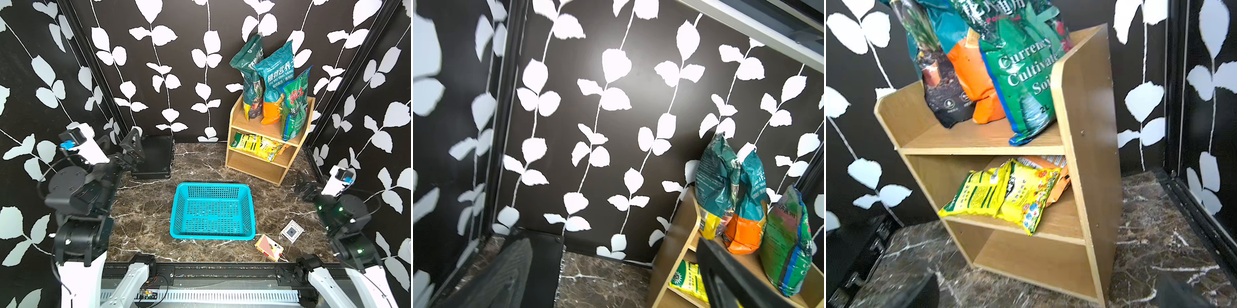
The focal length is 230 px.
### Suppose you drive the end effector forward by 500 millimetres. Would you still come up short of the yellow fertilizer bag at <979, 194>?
No.

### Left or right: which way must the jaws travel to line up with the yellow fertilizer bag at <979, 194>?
Left.

